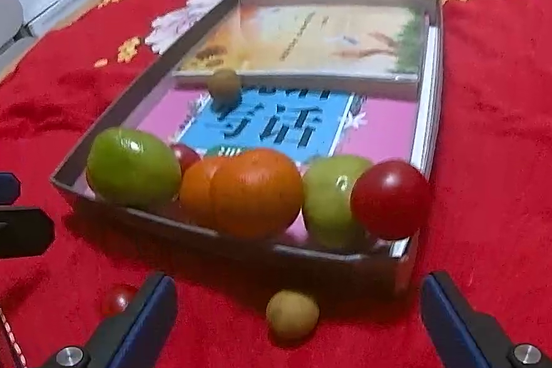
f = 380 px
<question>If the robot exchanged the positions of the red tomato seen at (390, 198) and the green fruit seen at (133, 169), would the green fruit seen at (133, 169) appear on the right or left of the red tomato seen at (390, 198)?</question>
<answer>right</answer>
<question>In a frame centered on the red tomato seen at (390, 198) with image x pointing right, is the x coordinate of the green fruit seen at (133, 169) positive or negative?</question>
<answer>negative</answer>
